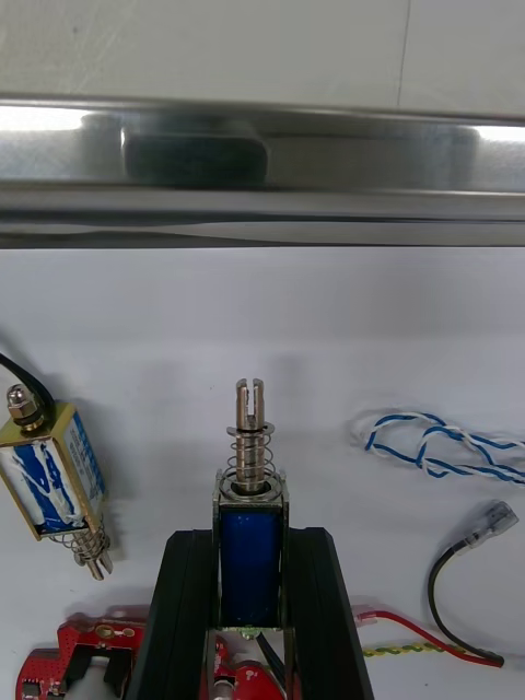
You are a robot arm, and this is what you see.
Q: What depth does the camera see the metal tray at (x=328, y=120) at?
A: 6.6 cm
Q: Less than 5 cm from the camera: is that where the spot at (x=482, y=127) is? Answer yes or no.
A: no
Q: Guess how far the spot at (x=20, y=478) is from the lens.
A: 9.6 cm
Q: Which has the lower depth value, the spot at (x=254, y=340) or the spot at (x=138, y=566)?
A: the spot at (x=254, y=340)
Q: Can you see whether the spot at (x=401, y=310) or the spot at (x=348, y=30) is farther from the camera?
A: the spot at (x=401, y=310)
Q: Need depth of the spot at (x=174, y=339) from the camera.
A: 10.4 cm
